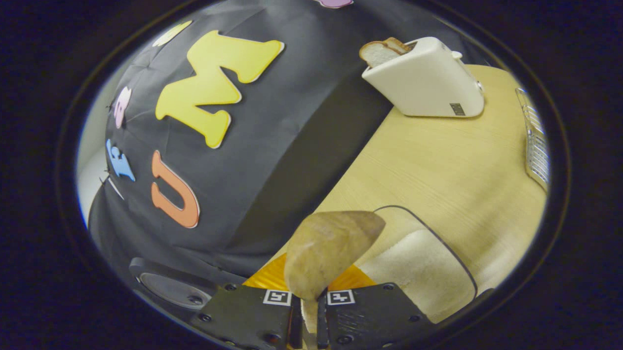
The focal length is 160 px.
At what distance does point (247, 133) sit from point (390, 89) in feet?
1.168

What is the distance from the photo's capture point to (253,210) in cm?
49.1

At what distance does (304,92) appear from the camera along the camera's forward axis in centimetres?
33.6

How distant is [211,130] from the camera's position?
1.181 feet

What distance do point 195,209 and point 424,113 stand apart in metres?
0.757

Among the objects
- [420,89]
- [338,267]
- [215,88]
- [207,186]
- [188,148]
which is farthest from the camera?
[207,186]

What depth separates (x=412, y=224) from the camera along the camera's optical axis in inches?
8.15

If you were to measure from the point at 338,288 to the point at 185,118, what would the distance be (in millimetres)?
519

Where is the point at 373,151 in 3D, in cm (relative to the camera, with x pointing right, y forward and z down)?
(16.6, 41.1, -7.4)

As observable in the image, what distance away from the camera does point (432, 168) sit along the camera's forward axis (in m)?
0.229

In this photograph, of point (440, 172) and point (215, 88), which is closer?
point (440, 172)

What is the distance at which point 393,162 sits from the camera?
324 mm

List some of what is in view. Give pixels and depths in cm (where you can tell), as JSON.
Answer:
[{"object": "rice container", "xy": [428, 274]}, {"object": "wooden spoon", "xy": [327, 249], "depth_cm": 5.7}]

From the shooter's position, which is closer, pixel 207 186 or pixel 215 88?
pixel 215 88

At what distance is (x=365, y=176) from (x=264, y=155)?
26.0cm

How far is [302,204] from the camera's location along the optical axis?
50.9 cm

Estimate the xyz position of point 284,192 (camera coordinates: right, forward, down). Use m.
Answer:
(-0.079, 0.472, 0.057)

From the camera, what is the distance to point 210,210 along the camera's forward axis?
0.474 m
